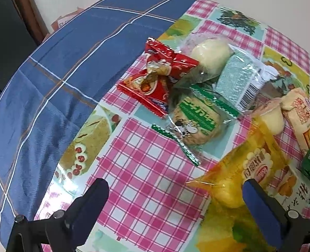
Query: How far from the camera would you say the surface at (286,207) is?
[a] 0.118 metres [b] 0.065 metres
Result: a
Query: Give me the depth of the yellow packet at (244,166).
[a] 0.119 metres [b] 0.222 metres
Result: a
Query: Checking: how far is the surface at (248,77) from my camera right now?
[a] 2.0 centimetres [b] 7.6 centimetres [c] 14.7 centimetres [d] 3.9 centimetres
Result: c
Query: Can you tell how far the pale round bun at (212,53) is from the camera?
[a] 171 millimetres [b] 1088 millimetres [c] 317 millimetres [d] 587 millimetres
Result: a
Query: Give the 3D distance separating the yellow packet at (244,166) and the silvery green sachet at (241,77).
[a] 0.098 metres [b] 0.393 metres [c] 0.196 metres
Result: a
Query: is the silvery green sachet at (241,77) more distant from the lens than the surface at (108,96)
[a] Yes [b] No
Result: b
